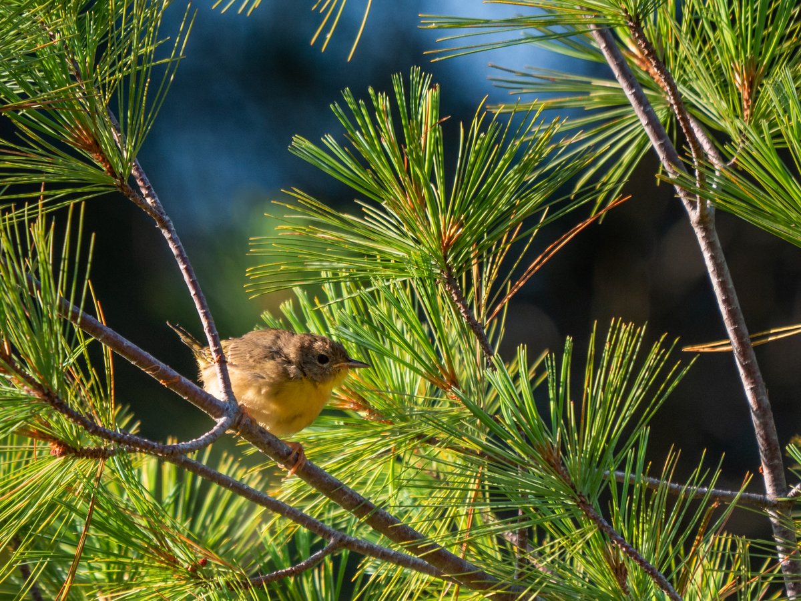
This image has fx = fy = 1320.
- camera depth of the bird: 67 cm.
